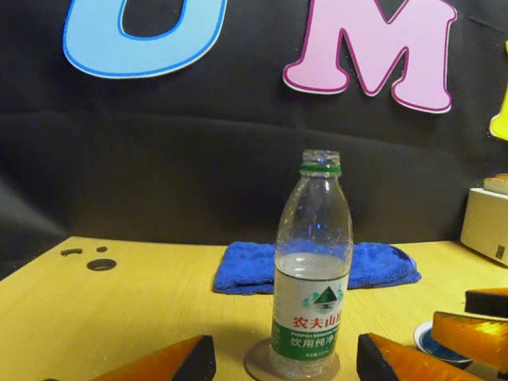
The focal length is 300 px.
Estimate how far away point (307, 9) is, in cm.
43.1
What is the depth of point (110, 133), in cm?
45.2
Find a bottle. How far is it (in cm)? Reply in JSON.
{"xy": [314, 222], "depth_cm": 22.0}
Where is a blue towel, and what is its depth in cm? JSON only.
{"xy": [381, 265], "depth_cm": 48.6}
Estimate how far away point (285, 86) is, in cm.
47.5
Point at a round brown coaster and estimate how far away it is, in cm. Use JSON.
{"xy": [261, 372], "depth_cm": 25.8}
